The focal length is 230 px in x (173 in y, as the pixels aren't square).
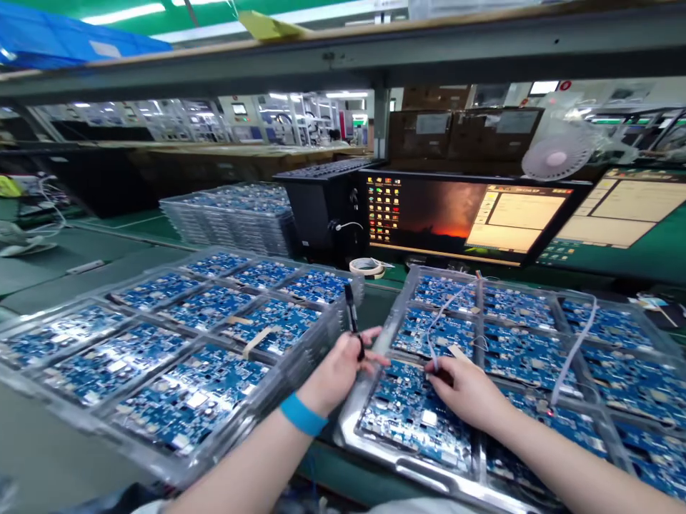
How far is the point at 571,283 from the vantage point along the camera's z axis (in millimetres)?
603

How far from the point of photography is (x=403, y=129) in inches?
30.23

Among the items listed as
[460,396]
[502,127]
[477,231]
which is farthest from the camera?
[502,127]

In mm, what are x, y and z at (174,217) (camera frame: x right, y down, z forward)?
(-571, -181, 884)

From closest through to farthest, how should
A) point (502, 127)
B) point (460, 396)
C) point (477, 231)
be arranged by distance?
point (460, 396) → point (477, 231) → point (502, 127)

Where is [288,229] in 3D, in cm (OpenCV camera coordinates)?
(-16.2, -11.1, 72.7)

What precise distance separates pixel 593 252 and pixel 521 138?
0.53 metres

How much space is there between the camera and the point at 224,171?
4.165 feet

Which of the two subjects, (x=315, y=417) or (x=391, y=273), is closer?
(x=315, y=417)

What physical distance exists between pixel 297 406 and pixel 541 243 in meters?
0.62

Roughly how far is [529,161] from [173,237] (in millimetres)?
1235

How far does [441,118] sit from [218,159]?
109.5cm

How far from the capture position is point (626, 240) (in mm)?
402

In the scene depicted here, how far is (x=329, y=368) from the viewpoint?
0.835 ft

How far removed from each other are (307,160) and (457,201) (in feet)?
2.99

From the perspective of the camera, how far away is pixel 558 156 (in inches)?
13.09

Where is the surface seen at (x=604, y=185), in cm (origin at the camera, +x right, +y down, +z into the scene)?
(47.3, -17.2, 34.3)

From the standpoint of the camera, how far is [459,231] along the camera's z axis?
52.8 cm

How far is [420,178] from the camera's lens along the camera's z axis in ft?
1.56

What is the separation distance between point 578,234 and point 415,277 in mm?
385

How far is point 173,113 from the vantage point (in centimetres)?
478.1

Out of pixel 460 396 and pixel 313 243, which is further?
pixel 313 243

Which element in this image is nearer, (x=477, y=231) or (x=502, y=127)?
(x=477, y=231)
